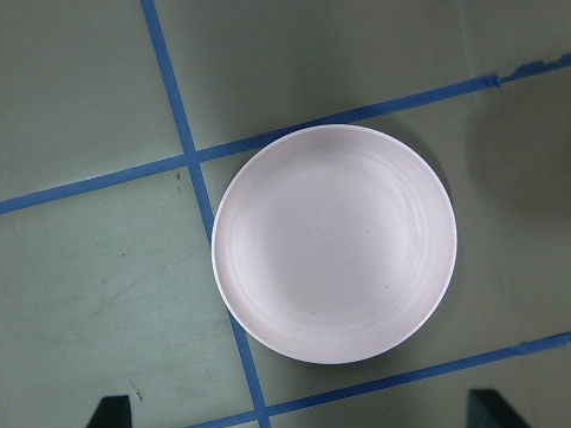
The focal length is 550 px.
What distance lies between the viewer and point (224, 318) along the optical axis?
47.6cm

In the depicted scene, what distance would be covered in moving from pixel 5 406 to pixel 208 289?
0.212m

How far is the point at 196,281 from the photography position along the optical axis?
1.533 feet

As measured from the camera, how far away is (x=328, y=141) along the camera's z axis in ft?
1.437

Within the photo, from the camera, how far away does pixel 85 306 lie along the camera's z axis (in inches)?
18.24

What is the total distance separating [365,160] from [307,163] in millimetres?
47

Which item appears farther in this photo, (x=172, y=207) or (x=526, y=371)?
(x=526, y=371)

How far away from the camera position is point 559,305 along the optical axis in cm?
49.8

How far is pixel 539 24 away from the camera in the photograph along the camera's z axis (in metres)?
0.447

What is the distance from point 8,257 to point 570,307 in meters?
0.490

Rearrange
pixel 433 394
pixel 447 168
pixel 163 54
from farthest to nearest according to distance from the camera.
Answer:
pixel 433 394
pixel 447 168
pixel 163 54

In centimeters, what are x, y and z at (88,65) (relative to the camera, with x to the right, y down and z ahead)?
(-15.6, -11.8, 42.4)

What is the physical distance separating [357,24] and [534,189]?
0.205m

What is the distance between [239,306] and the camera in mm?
454

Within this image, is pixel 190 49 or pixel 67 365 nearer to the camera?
pixel 190 49

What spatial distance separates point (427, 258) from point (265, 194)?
0.145m

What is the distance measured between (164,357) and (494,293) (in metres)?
0.295

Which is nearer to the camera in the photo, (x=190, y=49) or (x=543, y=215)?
(x=190, y=49)

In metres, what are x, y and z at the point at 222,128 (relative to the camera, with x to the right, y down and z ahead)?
(-0.051, -0.070, 0.443)

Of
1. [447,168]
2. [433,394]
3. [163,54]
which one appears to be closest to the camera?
[163,54]

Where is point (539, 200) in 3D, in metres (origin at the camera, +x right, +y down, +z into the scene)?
(0.215, -0.012, 0.477)

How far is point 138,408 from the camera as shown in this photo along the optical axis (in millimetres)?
486

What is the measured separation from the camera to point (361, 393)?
1.642 ft
